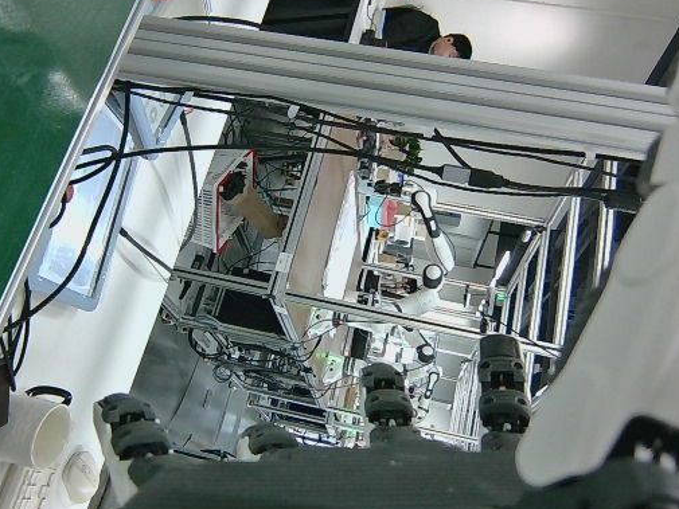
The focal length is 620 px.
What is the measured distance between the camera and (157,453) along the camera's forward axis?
0.620 ft

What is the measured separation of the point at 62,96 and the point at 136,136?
1.665 feet

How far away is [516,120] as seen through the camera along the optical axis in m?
0.548

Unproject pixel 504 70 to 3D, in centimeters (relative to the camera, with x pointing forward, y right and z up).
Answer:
(55.3, 14.5, 16.1)

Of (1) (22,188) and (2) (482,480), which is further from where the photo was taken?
(1) (22,188)

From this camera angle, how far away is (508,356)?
0.233 meters

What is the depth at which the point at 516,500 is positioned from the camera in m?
0.084

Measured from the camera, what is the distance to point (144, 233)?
1113 mm

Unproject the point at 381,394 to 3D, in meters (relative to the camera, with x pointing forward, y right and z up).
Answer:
(0.211, 0.014, -0.048)

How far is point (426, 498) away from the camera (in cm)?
8.4

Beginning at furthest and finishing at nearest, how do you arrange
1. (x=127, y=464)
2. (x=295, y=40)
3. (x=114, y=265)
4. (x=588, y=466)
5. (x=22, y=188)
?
(x=114, y=265) > (x=295, y=40) > (x=22, y=188) > (x=127, y=464) > (x=588, y=466)

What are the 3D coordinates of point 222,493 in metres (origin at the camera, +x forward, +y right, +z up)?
(0.085, -0.016, -0.033)

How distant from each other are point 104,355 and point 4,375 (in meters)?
0.359

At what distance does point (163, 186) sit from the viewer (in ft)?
3.783

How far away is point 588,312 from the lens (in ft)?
0.295

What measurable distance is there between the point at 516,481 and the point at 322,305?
225.2cm

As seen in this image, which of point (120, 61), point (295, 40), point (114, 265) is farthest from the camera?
point (114, 265)

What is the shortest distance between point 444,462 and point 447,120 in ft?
1.627

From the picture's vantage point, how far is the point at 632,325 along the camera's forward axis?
0.079 m

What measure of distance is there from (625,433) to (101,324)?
1043 mm

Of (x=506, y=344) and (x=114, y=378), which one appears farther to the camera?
(x=114, y=378)

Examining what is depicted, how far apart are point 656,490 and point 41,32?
0.369m

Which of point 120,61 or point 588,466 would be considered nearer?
point 588,466
